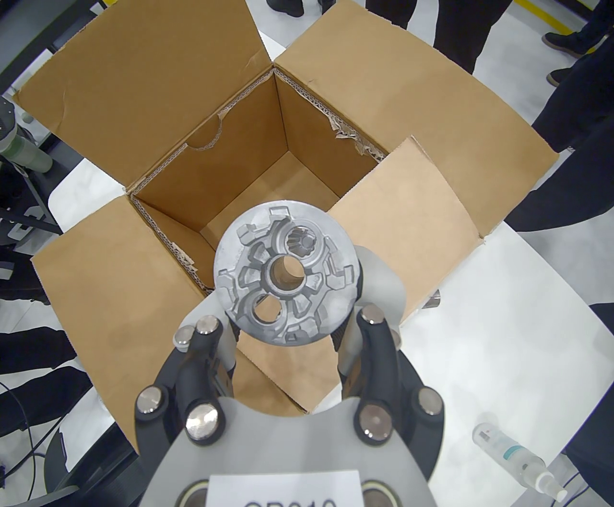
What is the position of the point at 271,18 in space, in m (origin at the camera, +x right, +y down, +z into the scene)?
(-0.177, -1.339, 1.227)

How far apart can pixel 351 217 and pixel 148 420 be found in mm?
182

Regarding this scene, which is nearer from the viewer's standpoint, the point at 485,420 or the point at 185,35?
the point at 185,35

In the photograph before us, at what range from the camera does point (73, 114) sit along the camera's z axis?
0.623ft

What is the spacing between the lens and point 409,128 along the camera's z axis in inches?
9.07

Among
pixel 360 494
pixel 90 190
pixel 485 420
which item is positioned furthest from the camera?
pixel 90 190

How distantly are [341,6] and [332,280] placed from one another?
36.1 cm

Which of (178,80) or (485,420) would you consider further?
(485,420)

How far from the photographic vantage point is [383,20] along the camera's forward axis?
0.818 ft

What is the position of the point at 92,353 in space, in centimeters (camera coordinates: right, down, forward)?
(-18.5, 8.9, 19.4)

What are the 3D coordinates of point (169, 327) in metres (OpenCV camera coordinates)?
(-0.121, 0.069, 0.207)

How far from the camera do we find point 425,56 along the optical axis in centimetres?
23.5

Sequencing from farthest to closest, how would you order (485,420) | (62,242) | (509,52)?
(509,52), (485,420), (62,242)

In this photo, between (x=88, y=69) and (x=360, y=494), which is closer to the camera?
(x=360, y=494)

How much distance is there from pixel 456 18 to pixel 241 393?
0.945 meters

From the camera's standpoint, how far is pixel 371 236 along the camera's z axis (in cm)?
20.3

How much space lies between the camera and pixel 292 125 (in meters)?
0.336

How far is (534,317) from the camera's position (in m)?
0.333

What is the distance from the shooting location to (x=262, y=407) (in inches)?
7.56

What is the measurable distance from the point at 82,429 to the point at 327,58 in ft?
3.597

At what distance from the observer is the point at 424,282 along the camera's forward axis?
0.669 ft

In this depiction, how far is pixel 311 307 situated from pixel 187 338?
0.047m

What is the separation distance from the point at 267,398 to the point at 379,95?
31.7 cm
